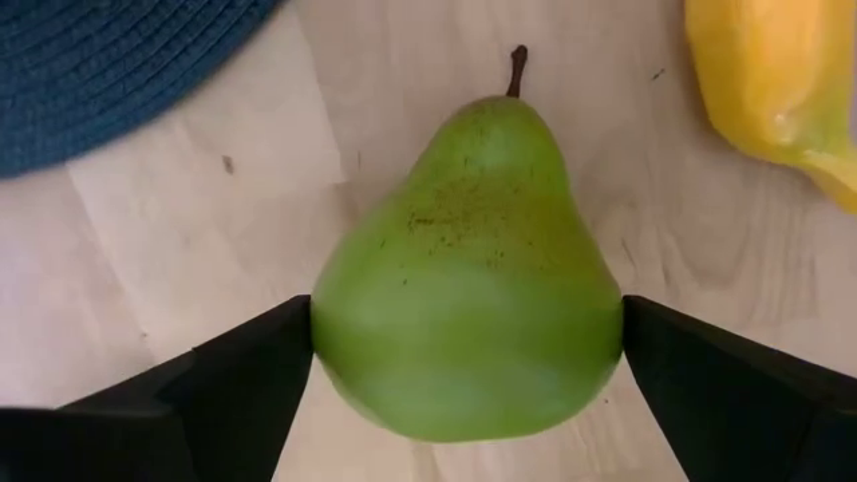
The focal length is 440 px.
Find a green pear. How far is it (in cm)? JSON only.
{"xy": [469, 300], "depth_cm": 8.5}
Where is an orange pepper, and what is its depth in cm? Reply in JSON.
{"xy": [771, 46], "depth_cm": 9.7}
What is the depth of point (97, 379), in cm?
16.6
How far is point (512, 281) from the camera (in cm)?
8.6
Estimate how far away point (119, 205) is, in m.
0.15
